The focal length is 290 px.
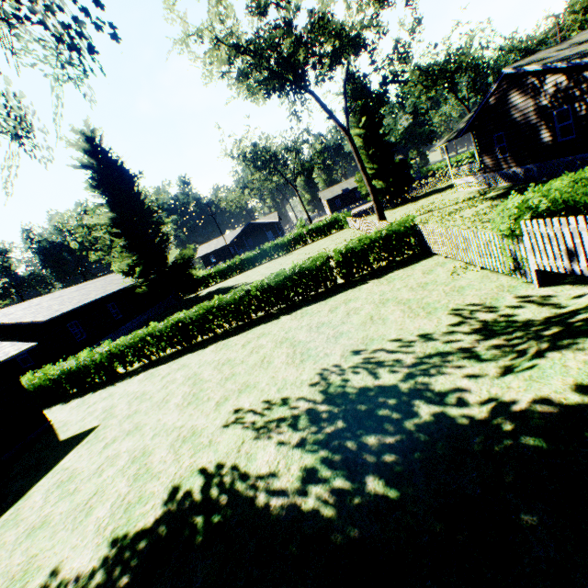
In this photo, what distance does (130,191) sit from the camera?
2984cm

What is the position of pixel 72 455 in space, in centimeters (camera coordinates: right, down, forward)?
(-726, 528, 962)

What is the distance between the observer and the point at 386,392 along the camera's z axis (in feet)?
20.3

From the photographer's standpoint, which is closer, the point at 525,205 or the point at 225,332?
the point at 525,205

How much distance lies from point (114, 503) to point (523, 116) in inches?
1005

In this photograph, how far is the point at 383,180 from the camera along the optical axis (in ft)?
120

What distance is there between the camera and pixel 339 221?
126 ft

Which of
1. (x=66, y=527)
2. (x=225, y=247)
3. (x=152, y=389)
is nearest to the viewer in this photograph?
(x=66, y=527)

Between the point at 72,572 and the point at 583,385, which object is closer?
the point at 583,385

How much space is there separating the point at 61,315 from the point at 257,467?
977 inches

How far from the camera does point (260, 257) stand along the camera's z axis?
130 ft

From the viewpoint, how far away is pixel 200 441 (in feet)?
24.1

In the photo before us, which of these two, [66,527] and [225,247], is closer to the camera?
[66,527]

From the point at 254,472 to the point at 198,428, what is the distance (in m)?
2.91

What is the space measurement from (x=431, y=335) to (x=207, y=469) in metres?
6.08

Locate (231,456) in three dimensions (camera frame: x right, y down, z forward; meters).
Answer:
(-1.34, 3.50, 6.34)

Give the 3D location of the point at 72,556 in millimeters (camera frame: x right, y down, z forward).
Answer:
(-4216, 4984, 5586)

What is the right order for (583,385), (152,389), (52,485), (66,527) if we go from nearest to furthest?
(583,385) → (66,527) → (52,485) → (152,389)

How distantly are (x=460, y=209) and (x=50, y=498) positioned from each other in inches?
936

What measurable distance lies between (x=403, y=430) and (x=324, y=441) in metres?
1.49

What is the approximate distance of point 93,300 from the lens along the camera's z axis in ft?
82.5

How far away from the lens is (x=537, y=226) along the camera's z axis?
6590 mm

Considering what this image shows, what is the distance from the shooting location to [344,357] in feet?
26.9
